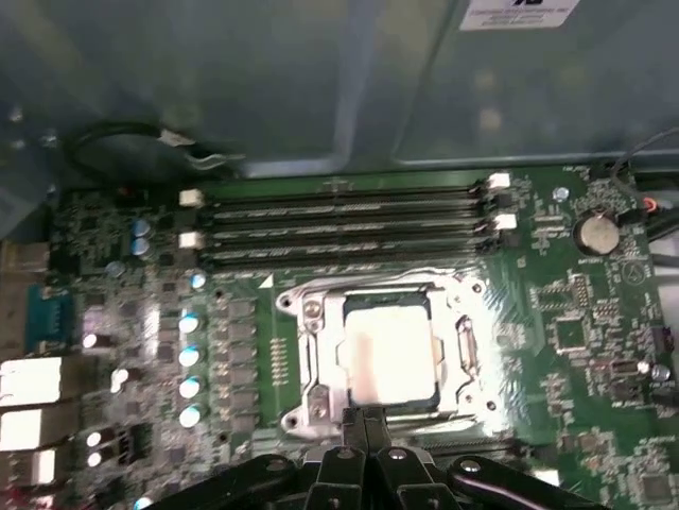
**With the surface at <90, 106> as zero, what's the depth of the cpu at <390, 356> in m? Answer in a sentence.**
Behind the surface at <90, 106>, at a greater camera distance, sits the cpu at <390, 356>, by 0.049 meters.

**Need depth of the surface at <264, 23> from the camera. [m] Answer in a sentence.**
From the lens, the surface at <264, 23> is about 0.114 meters away.

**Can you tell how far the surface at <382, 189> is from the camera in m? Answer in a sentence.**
From where the picture was taken, the surface at <382, 189> is about 0.217 meters away.

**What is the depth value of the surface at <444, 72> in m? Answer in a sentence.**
Measured from the camera, the surface at <444, 72> is 0.141 meters away.

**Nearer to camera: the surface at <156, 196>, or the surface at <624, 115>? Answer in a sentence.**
Between the surface at <156, 196> and the surface at <624, 115>, the one more in the foreground is the surface at <624, 115>.

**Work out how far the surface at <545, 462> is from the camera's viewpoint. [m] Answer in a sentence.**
From where the picture was taken, the surface at <545, 462> is about 0.182 meters away.

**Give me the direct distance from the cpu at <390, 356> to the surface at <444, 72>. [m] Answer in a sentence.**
Taking depth into account, the cpu at <390, 356> and the surface at <444, 72> are 0.121 meters apart.

